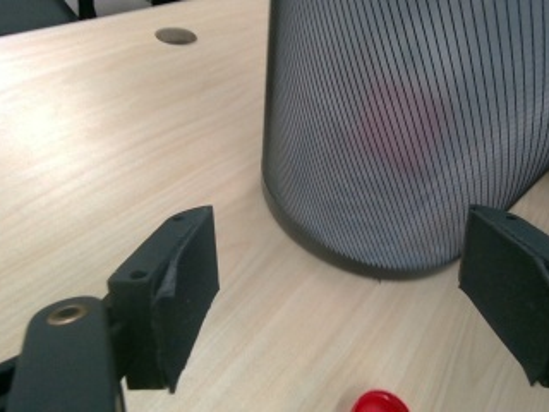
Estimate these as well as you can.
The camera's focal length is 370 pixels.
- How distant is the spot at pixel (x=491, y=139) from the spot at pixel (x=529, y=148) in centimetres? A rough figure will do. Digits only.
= 2
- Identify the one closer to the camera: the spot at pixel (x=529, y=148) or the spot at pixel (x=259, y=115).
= spot at pixel (x=529, y=148)
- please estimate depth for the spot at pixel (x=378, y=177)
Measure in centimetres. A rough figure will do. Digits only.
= 19
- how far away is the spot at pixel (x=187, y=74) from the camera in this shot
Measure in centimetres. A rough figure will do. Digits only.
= 41
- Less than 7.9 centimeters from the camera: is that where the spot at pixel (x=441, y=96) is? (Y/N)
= N
